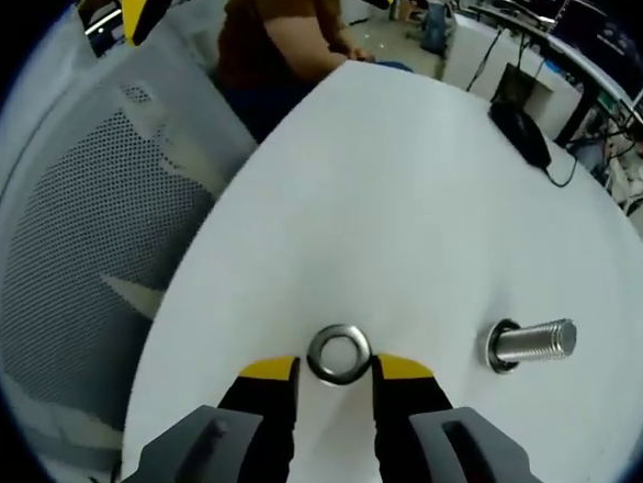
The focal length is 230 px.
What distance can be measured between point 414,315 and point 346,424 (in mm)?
78

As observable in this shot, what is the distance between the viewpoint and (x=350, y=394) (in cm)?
11.1

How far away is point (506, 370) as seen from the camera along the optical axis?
9.1 cm

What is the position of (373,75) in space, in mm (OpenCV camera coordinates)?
(71, -237, 263)

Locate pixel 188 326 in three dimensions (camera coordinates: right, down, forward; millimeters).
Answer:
(-92, 57, 133)

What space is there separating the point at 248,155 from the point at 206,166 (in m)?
0.043

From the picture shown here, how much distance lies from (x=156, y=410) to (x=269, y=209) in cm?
18.1

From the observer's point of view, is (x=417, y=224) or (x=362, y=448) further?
(x=417, y=224)

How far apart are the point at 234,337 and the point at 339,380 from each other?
0.226 feet

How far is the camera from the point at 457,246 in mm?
146

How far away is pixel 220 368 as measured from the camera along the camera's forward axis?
0.396 feet

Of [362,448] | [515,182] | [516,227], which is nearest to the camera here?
[362,448]

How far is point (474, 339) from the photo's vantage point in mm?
117

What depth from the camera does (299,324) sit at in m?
0.131

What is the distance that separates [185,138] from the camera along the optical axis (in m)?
0.166

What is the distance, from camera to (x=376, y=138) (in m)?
0.196

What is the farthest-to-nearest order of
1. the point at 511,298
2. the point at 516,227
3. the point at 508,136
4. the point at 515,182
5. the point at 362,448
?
the point at 508,136 → the point at 515,182 → the point at 516,227 → the point at 511,298 → the point at 362,448

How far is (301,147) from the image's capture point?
19.5cm

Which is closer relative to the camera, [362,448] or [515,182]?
[362,448]

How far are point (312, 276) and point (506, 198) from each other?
0.615ft

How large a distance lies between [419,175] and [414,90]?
16.5 centimetres

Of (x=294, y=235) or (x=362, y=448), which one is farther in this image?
(x=294, y=235)

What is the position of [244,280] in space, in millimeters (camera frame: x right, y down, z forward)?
(-51, 25, 145)
